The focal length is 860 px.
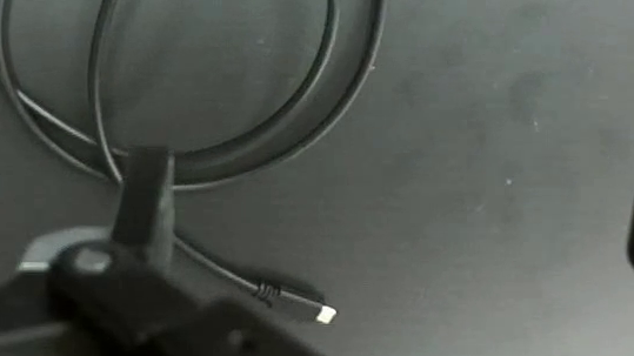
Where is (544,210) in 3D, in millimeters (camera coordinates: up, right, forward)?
(-15, 107, 424)

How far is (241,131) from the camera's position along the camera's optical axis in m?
0.373

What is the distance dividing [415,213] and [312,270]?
0.055 m

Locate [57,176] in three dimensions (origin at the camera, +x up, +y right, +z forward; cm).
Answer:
(0.0, -11.1, 36.1)

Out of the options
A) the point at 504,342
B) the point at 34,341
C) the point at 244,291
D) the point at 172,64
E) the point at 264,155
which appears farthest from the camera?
the point at 504,342

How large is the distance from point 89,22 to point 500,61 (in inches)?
7.08

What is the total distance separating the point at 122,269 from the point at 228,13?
0.250 m

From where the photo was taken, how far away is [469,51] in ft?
1.254

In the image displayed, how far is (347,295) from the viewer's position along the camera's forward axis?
1.370 feet

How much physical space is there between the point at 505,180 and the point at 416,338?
90 mm

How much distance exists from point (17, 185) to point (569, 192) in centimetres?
25.4

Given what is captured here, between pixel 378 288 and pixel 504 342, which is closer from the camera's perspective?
pixel 378 288

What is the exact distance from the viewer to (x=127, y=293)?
0.109 meters

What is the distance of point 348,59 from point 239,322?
28.3 centimetres

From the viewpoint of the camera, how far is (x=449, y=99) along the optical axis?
389 millimetres

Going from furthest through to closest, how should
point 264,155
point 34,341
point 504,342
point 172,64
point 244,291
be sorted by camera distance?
point 504,342 > point 244,291 > point 264,155 > point 172,64 > point 34,341

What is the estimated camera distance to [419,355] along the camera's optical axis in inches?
17.35

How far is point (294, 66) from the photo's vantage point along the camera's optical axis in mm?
366

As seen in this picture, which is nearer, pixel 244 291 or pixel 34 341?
pixel 34 341

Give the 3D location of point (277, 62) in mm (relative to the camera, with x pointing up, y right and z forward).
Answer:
(49, -17, 364)

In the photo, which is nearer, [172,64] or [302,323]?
[172,64]

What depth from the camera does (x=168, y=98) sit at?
0.359 m

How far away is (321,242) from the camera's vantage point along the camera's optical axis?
40.4 centimetres
